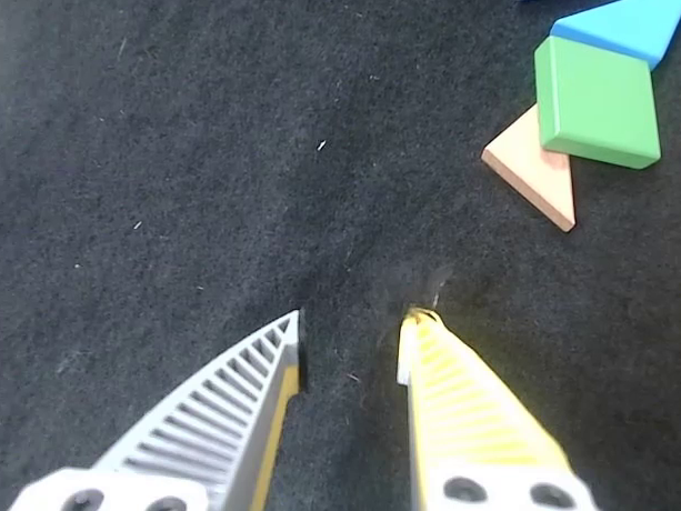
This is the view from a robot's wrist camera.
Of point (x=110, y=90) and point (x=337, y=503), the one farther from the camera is point (x=110, y=90).
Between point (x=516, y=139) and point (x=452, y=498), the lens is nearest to point (x=452, y=498).
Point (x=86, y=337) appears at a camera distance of 6 inches.
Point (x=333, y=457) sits 6 inches from the camera.
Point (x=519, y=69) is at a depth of 6 inches.
